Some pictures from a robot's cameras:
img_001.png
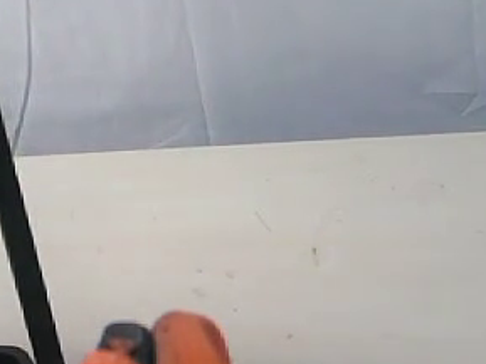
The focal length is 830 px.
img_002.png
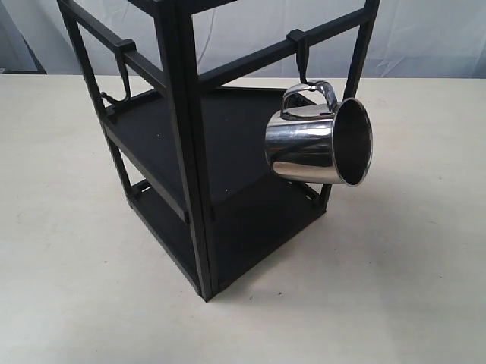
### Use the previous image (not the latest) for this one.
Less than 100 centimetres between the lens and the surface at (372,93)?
yes

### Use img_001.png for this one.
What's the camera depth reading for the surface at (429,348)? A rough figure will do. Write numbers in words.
forty-four centimetres

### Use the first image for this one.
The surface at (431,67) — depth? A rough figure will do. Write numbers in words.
seventy-three centimetres

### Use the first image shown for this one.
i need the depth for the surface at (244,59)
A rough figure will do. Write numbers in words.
seventy-six centimetres

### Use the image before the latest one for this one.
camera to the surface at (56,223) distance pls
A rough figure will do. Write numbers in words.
sixty-two centimetres

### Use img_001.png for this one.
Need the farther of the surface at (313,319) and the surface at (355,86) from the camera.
the surface at (355,86)

